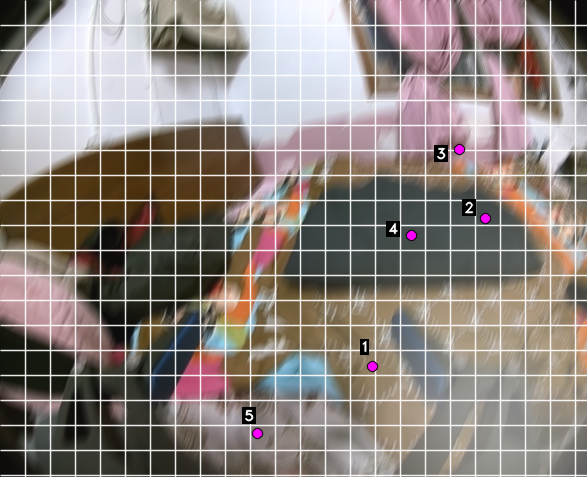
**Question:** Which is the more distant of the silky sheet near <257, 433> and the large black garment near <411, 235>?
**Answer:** the large black garment

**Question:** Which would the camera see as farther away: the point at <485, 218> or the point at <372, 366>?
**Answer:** the point at <485, 218>

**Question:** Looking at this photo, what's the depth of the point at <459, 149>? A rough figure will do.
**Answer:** 1.07m

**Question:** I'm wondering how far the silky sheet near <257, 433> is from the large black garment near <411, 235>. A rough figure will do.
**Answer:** 0.37m

